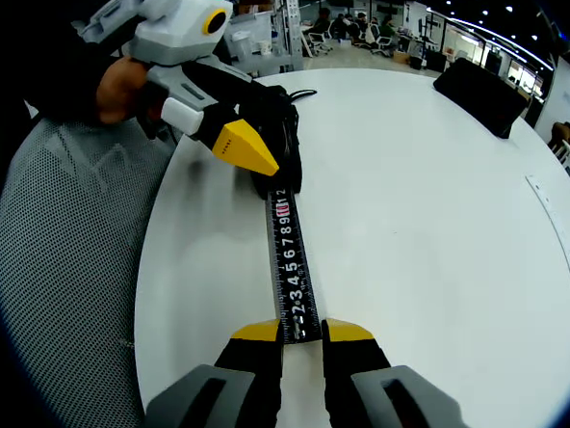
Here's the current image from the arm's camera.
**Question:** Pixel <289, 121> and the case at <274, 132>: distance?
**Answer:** Close to 0.6 in.

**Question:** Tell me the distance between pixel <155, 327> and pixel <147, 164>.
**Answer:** Best guess: 8.4 in.

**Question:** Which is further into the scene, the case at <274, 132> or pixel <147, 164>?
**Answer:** Pixel <147, 164> is further away.

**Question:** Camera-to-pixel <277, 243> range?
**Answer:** It's roughly 5.7 in from the lens.

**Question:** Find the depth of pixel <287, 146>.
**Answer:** Depth: 6.0 in.

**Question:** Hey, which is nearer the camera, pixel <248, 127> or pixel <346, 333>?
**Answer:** That's pixel <346, 333>.

